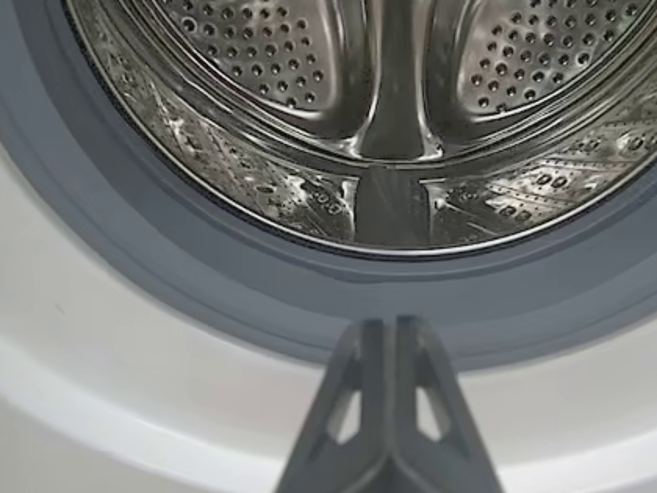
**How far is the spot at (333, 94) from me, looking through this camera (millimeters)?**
709mm

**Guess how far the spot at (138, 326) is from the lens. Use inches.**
14.3in

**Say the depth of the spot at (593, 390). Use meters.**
0.362m

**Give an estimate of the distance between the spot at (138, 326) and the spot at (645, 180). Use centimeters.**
24.7cm

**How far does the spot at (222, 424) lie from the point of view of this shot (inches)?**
15.4in

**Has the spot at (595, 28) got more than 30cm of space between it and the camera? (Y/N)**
Y

